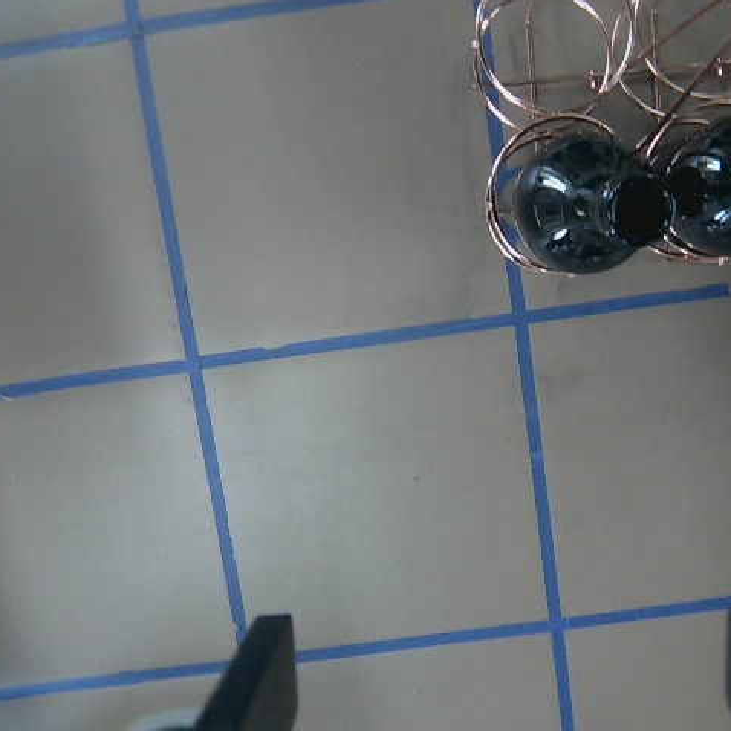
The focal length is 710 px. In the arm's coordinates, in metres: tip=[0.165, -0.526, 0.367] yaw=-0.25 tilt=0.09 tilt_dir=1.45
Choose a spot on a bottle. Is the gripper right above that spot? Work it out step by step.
Bottle: at (597, 194)
Going straight down, the gripper lands at: (477, 430)
Gap right in the image ≈ 0.044 m
Gap up in the image ≈ 0.119 m
Image right, in the arm's axes = (cos(yaw), sin(yaw)) = (cos(-0.25), sin(-0.25)) = (0.969, -0.247)
Image up, in the arm's axes = (-sin(yaw), cos(yaw)) = (0.247, 0.969)
Move = gap right · image right + gap up · image up = 0.044 · (0.969, -0.247) + 0.119 · (0.247, 0.969) = (0.072, 0.104) m
Goal = tip + move = (0.165, -0.526) + (0.072, 0.104) = (0.237, -0.422) m
Distance to move = √(0.072² + 0.104²) = 0.126 m
Lined up (within 0.02 m)? 0.126 ≥ 0.02, so no
